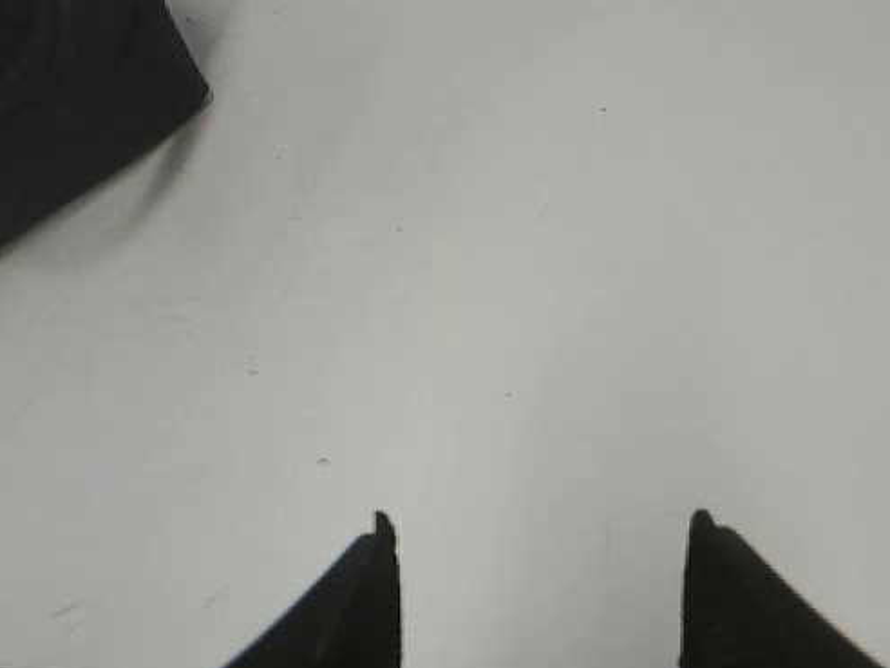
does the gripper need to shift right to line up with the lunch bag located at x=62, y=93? No.
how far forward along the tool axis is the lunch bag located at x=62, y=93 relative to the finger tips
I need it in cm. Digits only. 33.1
